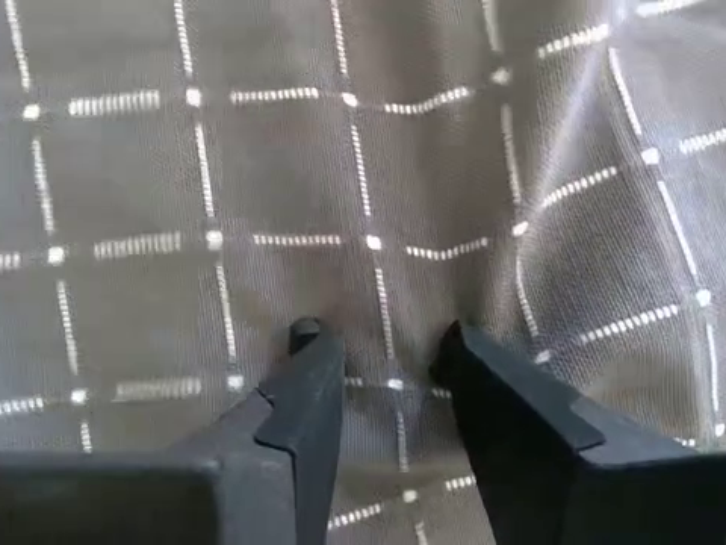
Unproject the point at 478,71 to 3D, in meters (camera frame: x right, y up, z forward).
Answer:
(0.025, 0.043, 0.104)

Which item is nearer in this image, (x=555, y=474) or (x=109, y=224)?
(x=555, y=474)

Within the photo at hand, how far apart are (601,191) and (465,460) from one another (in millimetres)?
65

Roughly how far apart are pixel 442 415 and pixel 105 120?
95 mm

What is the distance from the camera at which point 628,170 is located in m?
0.10

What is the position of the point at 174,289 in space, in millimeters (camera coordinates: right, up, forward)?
(-40, -4, 104)

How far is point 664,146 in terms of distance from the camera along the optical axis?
104mm

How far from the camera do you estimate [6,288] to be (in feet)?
0.34

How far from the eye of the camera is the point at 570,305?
10.4 cm

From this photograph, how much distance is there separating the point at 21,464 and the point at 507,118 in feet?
0.33

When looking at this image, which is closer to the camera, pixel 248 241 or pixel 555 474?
pixel 555 474

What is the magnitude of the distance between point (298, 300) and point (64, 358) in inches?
2.03

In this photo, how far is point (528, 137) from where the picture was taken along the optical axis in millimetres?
104

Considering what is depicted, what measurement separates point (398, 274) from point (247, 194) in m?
0.04

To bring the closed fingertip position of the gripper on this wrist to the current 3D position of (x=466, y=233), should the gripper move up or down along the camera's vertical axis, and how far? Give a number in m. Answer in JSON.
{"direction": "up", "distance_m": 0.027}

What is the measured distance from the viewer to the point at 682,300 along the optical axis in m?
0.10

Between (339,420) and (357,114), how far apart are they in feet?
0.21

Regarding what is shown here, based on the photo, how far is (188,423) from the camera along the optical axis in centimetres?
10.5

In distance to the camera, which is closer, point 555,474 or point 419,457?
point 555,474

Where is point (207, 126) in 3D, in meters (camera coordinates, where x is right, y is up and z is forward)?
(-0.033, 0.031, 0.103)

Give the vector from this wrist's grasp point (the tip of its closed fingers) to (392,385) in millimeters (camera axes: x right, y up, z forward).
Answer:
(-5, -5, -5)

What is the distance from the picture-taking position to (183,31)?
10.2 centimetres

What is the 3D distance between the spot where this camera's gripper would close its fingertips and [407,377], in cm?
0.6

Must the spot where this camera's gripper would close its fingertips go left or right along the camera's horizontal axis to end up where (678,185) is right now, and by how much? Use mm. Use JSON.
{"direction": "right", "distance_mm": 56}

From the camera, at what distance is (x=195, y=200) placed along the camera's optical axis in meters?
0.10
